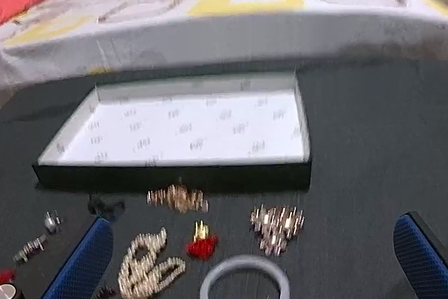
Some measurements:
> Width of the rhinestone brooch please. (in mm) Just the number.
41
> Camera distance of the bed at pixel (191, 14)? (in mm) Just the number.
699
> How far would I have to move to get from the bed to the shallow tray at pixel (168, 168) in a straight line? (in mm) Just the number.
453
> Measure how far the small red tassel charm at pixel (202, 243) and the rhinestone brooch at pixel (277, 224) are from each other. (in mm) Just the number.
67
